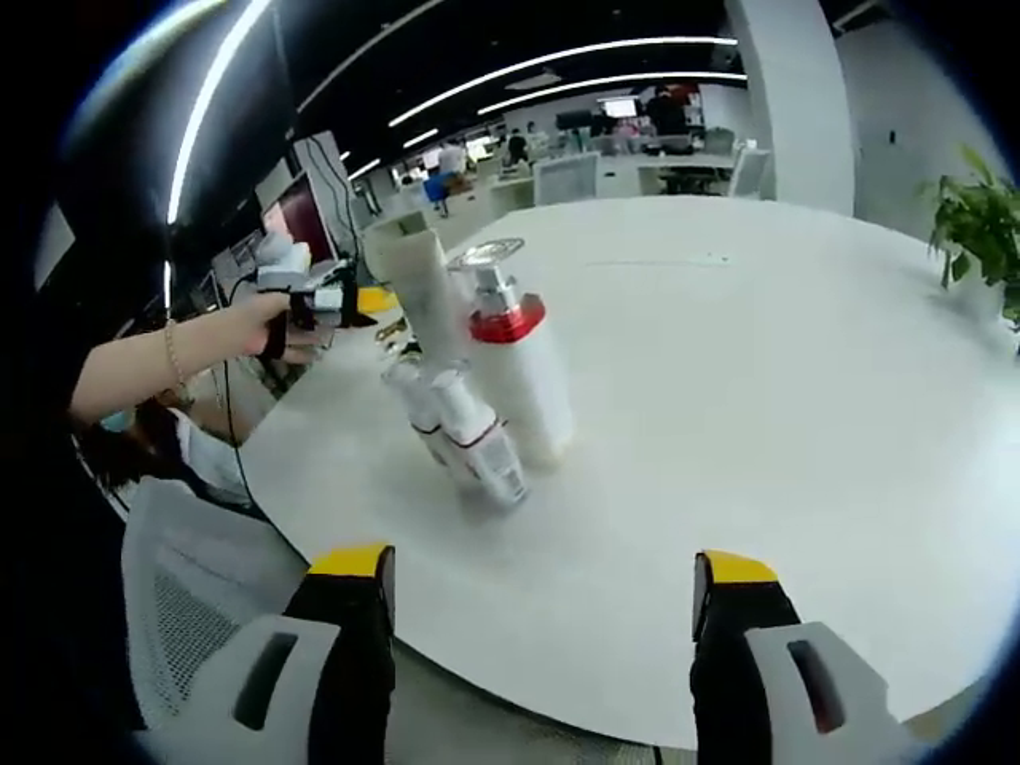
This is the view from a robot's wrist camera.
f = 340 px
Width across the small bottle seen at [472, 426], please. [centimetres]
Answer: 3.1 cm
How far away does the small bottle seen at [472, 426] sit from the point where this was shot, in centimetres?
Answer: 18.3 cm
